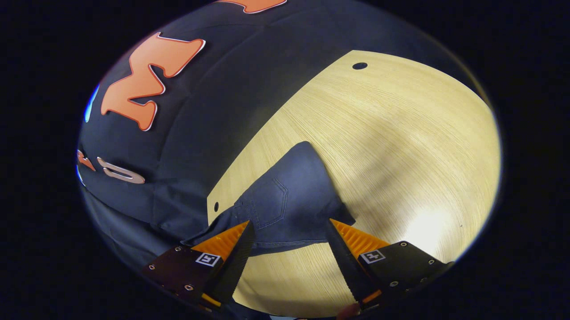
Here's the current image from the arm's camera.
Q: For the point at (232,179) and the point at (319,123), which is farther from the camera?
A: The point at (232,179)
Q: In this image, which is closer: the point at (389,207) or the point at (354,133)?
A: The point at (389,207)
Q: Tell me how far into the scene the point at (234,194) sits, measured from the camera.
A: 18.0 in
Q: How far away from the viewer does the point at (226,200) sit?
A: 18.9 in
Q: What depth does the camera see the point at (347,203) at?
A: 8.2 in
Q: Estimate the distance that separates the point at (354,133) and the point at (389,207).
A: 6.6 in
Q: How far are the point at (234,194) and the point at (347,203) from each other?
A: 14.7 in
